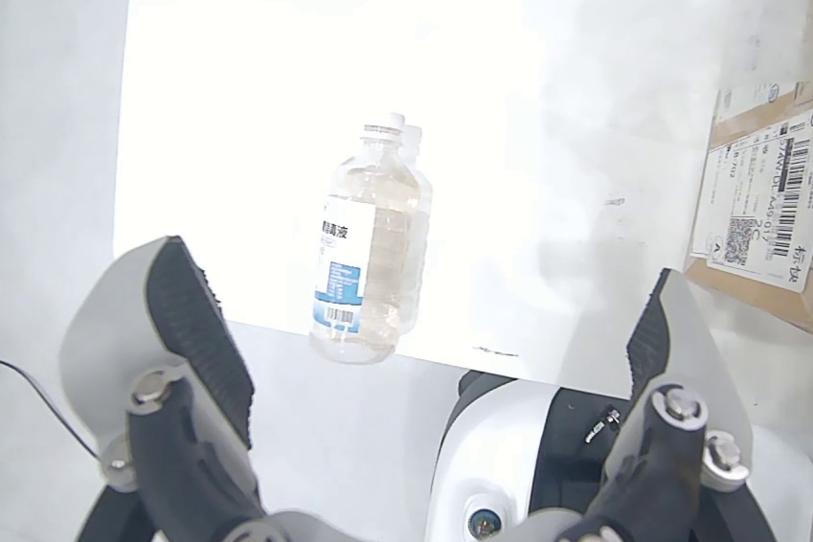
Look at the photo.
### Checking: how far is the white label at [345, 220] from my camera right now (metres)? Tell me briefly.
Looking through the camera, the white label at [345, 220] is about 0.311 m away.

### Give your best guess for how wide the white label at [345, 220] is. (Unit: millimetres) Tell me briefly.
The span of the white label at [345, 220] from edge to edge is 35 mm.

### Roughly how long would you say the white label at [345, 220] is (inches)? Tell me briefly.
Tip to tip, the white label at [345, 220] measures about 3.5 in.

